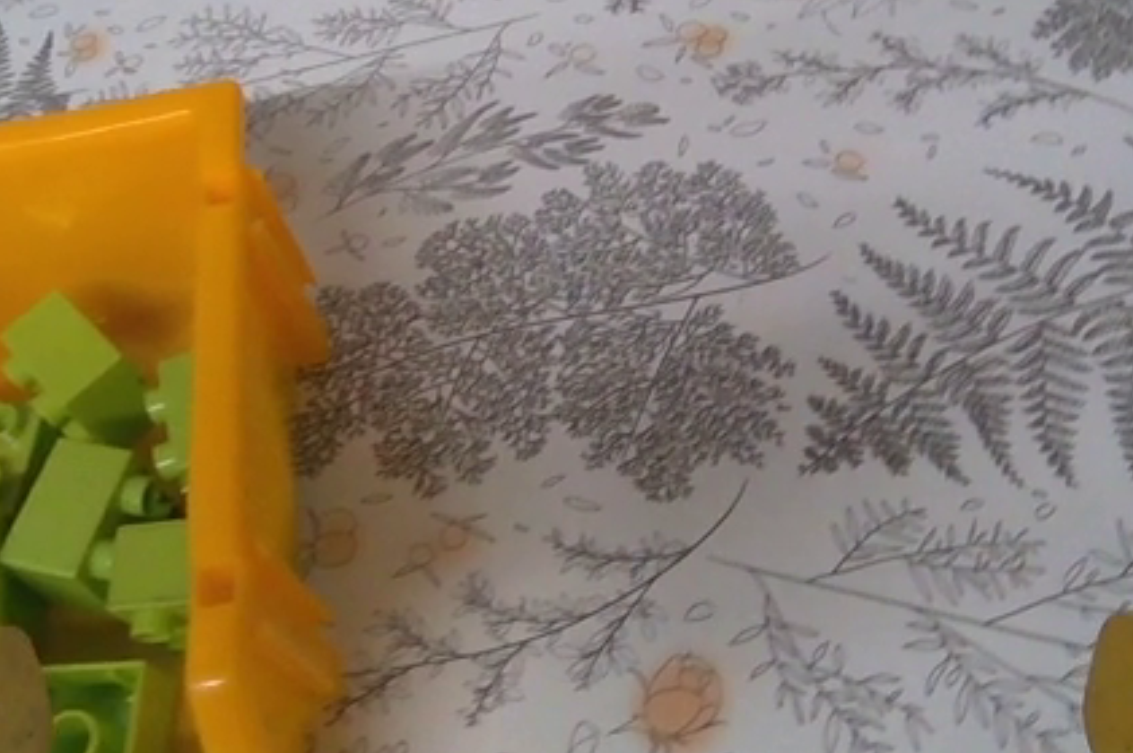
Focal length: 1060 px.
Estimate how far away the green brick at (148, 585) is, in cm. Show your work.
Physical size ≈ 2.5 cm
Opposite edges: (145, 642), (152, 524)
Size in the image = √((152 − 145)² + (642 − 524)²) = 118 px
Depth = focal length × physical size ÷ size in the image = 1060 × 2.5 ÷ 118 = 22.5 cm
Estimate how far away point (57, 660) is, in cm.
25.2
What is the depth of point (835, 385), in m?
0.276
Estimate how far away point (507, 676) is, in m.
0.244
